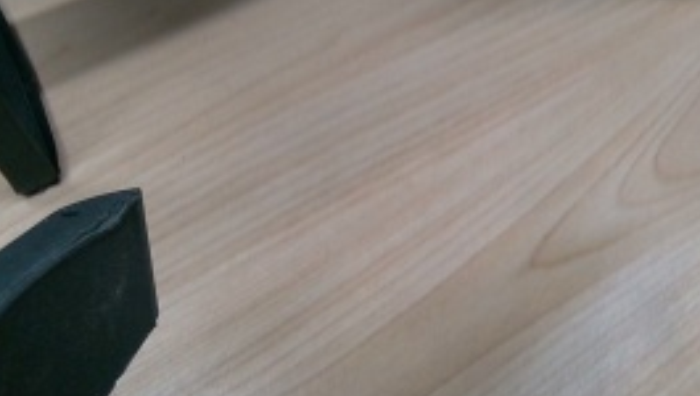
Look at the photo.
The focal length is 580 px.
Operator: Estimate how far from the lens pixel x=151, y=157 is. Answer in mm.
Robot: About 192 mm
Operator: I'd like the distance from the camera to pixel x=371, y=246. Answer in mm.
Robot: About 154 mm
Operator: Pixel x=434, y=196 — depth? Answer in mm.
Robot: About 162 mm
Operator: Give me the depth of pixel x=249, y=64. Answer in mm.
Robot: About 217 mm
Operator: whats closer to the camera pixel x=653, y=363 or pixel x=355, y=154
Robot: Pixel x=653, y=363
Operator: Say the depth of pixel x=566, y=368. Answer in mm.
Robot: About 126 mm
